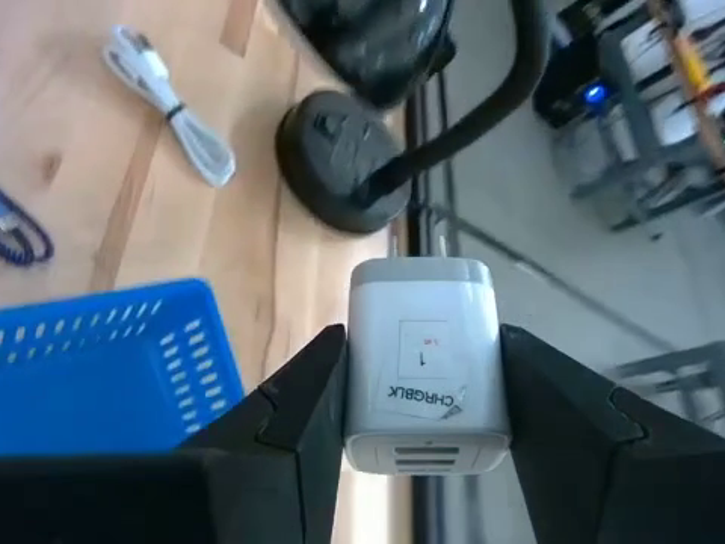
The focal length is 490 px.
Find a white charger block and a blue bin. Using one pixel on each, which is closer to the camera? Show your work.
White charger block: at (428, 425), depth ≈ 8.5 cm
Blue bin: at (95, 372), depth ≈ 24.3 cm
Compare the depths: 8.5 < 24.3
Closer: white charger block
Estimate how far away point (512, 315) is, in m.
2.157
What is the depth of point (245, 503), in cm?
4.6
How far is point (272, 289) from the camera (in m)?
0.341
